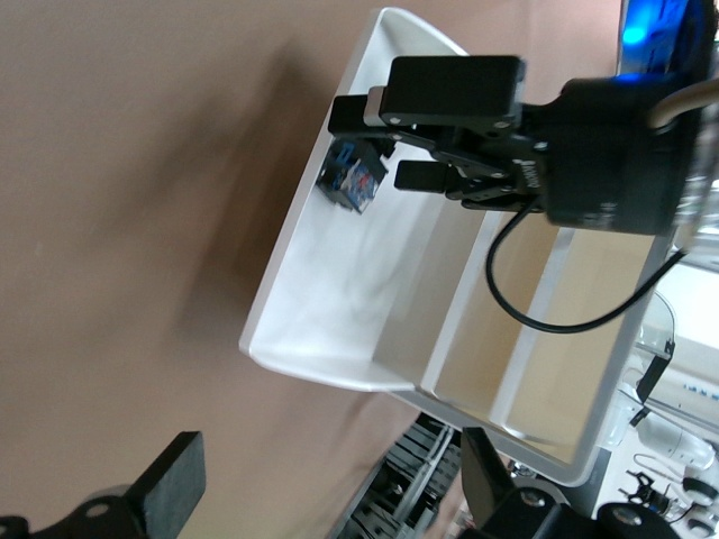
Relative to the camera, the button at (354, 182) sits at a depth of 30.6 centimetres.
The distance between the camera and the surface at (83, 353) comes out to 29.3 centimetres.
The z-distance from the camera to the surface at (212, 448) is 42.7 centimetres.
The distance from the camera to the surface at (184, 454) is 13.3 centimetres.
